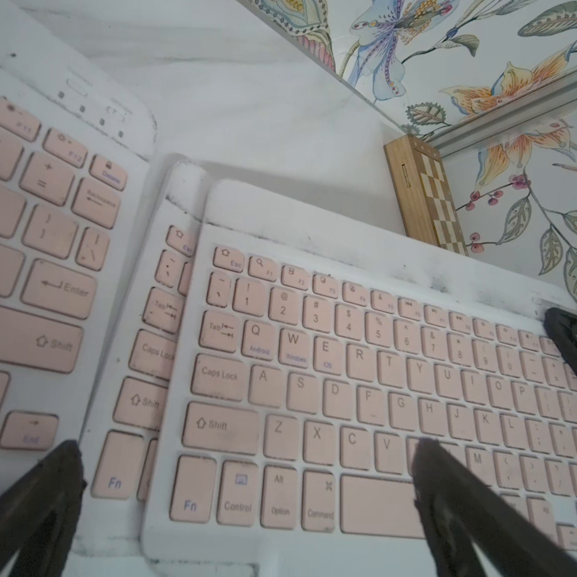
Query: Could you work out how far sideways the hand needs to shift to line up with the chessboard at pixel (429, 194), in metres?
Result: right 0.203 metres
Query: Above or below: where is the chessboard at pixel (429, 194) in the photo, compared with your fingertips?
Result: above
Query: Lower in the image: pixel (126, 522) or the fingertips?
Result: pixel (126, 522)
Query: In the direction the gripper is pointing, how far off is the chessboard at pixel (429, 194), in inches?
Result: about 12.3 inches
